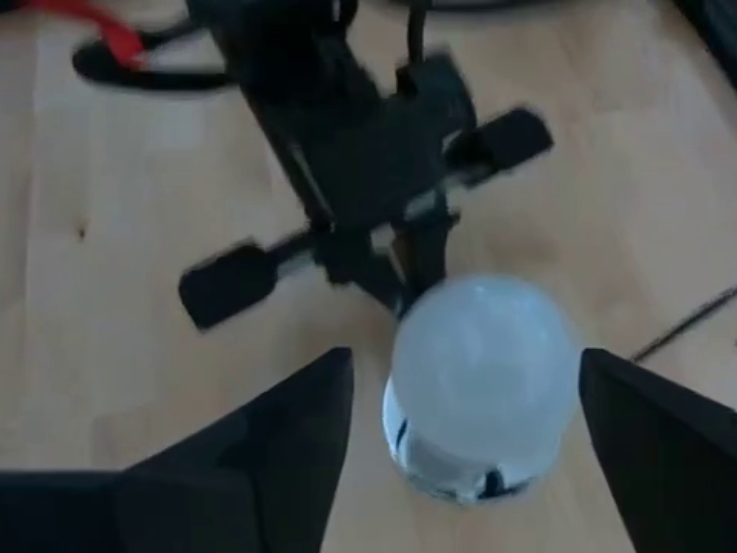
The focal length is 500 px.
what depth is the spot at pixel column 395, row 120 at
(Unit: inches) 6.7 inches or so.
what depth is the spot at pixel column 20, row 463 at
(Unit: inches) 11.9 inches or so.
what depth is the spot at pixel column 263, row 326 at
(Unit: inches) 12.3 inches or so.
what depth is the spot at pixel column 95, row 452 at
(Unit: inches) 11.8 inches or so.
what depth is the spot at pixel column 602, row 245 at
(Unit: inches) 11.9 inches or so.
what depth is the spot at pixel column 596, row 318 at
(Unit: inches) 11.2 inches or so.
